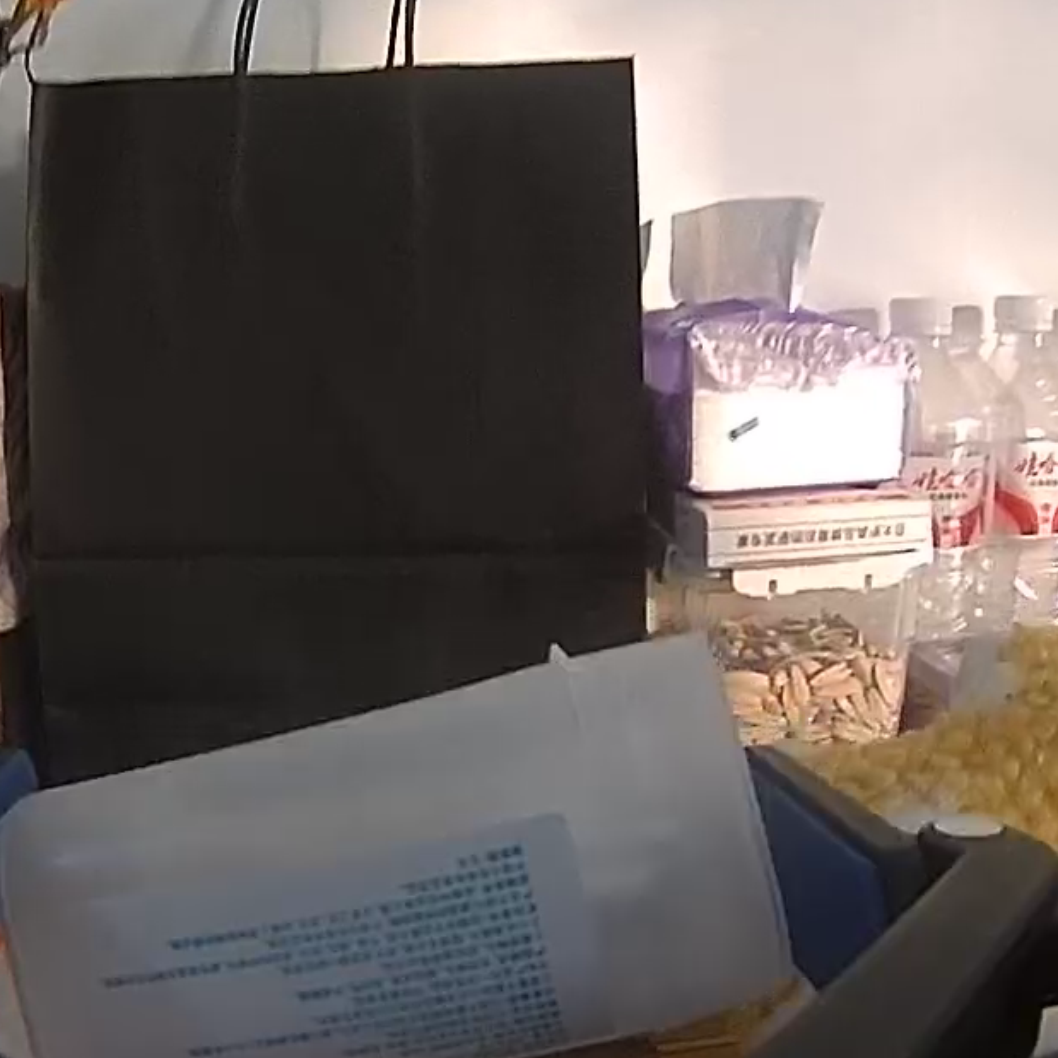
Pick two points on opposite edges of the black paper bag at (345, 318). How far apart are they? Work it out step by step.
Actual size ~ 24.5 cm
Edges: (29, 326), (635, 311)
Apparent size = sqrt((635 - 29)**2 + (326 - 311)**2) = 606 px
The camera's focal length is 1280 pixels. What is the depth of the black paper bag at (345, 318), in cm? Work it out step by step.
Depth = focal length * actual size / apparent size = 1280 * 24.5 / 606 = 51.7 cm
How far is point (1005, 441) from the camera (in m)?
0.595
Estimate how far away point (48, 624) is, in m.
0.521
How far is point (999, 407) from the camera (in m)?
0.602
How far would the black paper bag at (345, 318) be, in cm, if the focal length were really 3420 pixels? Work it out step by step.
Depth = focal length * actual size / apparent size = 3420 * 24.5 / 606 = 138.3 cm
